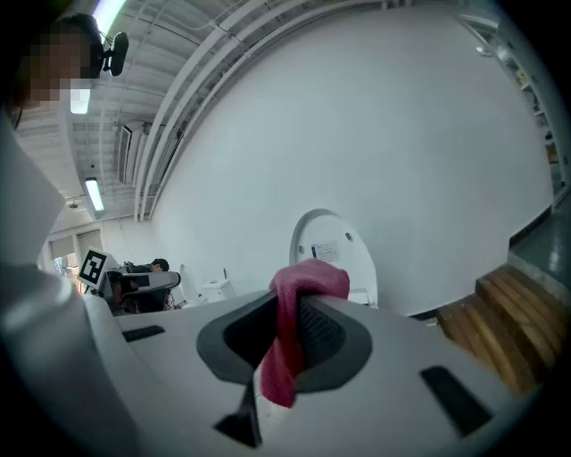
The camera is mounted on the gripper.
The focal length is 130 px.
| the pink cloth near x=302, y=286 distance from lens | 0.095 m |
| the spot at pixel x=328, y=125 distance from lens | 0.701 m |
| the spot at pixel x=388, y=237 distance from lens | 0.667 m |
| the spot at pixel x=329, y=228 distance from lens | 0.673 m |
| the spot at pixel x=177, y=303 distance from lens | 1.638 m |
| the spot at pixel x=388, y=244 distance from lens | 0.671 m |
| closer one (the spot at pixel x=202, y=161, the spot at pixel x=389, y=126) | the spot at pixel x=389, y=126 |
| est. distance the spot at pixel x=389, y=126 to the pink cloth near x=302, y=286 | 0.950 m |
